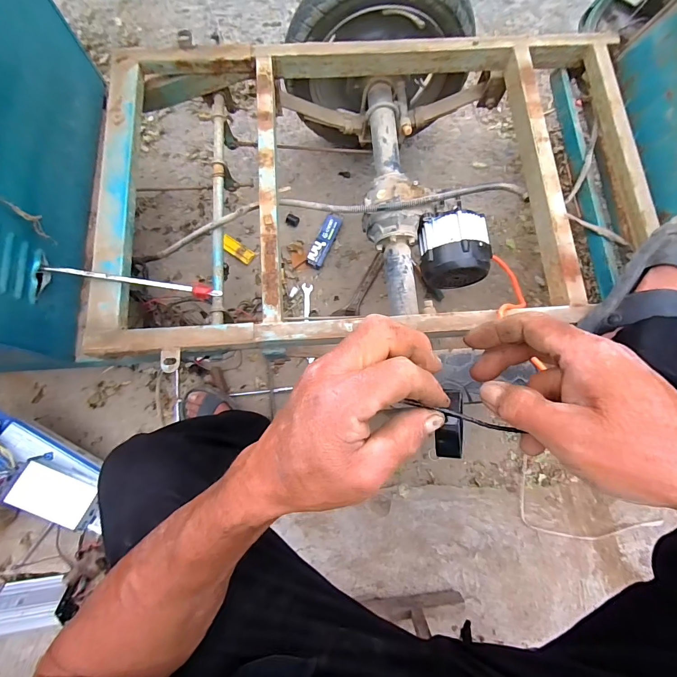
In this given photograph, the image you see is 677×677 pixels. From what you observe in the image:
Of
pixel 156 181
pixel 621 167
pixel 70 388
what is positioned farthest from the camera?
pixel 156 181

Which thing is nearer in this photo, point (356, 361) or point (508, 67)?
point (356, 361)

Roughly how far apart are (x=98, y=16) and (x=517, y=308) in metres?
1.543

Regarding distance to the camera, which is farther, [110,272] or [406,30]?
[406,30]

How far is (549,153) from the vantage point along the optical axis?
0.648 m

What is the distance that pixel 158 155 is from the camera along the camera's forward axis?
1022mm

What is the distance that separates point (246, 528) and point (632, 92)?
103.4cm

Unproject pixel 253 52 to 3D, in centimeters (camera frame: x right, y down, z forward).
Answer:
(-16.5, -55.4, 69.8)

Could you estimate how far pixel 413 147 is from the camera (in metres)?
1.055

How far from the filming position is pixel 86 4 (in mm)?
1138

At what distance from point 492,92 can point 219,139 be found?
0.601 metres

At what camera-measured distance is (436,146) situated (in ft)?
3.464

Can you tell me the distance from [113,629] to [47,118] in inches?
29.44

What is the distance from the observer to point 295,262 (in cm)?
97.6

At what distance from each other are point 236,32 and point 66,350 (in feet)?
3.686

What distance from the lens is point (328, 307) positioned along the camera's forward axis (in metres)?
0.950

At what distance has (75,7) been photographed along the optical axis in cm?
112.5

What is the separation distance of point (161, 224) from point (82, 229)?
12.80 inches

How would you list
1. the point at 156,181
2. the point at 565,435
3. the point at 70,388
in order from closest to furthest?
the point at 565,435 < the point at 70,388 < the point at 156,181

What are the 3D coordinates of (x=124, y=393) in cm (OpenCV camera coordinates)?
(-52.7, 13.5, 88.8)

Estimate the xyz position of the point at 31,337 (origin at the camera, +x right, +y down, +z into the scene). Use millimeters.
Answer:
(-505, -2, 593)

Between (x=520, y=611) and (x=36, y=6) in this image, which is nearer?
(x=36, y=6)

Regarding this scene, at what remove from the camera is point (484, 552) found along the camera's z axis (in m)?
0.765
